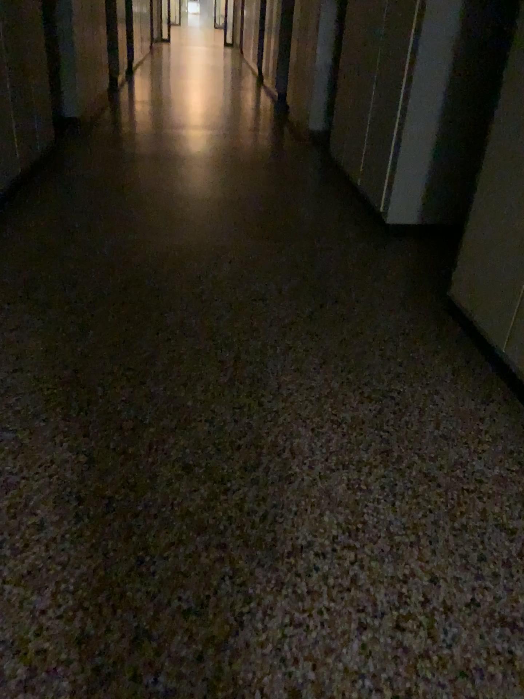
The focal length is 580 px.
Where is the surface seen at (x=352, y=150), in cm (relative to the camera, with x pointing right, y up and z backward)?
(75, 158, -479)

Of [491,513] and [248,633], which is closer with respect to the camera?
[248,633]

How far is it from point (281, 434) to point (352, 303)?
1.19 m

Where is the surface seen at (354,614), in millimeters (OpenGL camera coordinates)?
(242, -703, -1500)

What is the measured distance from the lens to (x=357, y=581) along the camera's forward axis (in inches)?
62.4

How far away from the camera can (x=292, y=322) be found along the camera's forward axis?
2.86m

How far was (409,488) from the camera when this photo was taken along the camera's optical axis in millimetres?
1913

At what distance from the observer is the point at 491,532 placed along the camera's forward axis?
176 centimetres

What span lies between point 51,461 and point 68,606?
563 mm

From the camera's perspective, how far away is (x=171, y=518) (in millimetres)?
1738

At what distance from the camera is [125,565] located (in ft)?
5.19

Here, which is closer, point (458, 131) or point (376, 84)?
point (458, 131)

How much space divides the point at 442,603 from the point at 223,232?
114 inches

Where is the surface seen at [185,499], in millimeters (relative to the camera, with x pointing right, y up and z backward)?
(-235, -491, -1811)

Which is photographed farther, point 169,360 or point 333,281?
point 333,281

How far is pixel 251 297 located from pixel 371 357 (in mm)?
775

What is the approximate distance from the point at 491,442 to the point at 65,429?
155 centimetres

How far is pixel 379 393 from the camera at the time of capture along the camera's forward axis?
2.39m

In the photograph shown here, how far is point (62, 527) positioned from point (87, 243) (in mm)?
2294

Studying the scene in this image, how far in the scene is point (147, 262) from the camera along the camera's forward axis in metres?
3.41

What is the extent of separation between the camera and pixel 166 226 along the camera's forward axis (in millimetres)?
3959

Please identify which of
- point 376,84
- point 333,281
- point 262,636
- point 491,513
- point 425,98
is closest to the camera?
point 262,636

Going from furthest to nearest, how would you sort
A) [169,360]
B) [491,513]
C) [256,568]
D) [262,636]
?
[169,360], [491,513], [256,568], [262,636]
